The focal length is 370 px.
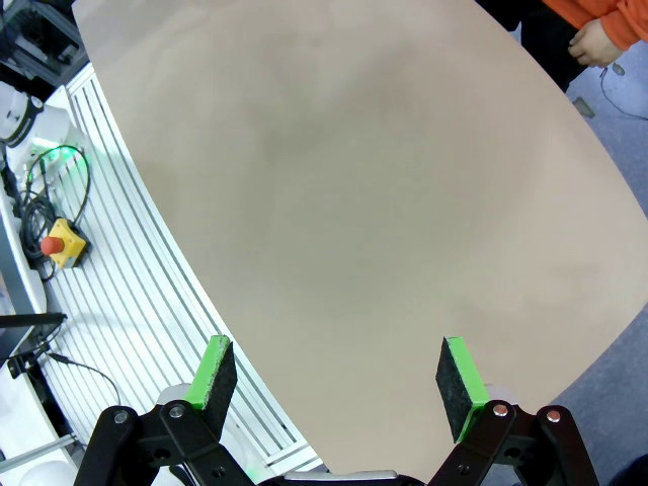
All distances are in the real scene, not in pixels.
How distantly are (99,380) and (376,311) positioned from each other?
611mm

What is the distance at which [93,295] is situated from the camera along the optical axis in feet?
2.170

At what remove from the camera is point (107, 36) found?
1.799 feet

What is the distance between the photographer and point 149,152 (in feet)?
1.659

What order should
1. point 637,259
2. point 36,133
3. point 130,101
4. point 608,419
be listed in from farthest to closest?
point 608,419 > point 36,133 > point 130,101 > point 637,259

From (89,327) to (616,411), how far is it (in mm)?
1914

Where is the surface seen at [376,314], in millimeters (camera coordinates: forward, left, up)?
(447, -62, -80)

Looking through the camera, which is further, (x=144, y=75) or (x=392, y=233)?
(x=144, y=75)

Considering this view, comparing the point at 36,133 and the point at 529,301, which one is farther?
the point at 36,133

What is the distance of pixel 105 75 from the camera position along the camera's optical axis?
21.12 inches

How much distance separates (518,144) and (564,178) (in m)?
0.082

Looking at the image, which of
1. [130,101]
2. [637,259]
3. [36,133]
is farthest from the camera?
[36,133]

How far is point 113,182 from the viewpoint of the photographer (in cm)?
67.4

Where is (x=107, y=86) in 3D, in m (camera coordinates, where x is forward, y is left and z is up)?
(0.533, 0.390, 0.291)

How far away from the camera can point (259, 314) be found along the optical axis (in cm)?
46.4

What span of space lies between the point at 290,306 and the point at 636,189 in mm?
1633

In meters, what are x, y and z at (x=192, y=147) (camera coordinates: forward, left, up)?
(0.496, 0.193, 0.148)

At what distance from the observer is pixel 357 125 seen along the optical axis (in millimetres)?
469

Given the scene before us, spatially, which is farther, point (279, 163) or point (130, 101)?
point (130, 101)

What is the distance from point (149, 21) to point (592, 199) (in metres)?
0.797

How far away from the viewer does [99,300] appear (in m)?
0.658

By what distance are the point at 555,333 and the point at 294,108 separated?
468mm

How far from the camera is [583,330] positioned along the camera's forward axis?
0.409 m
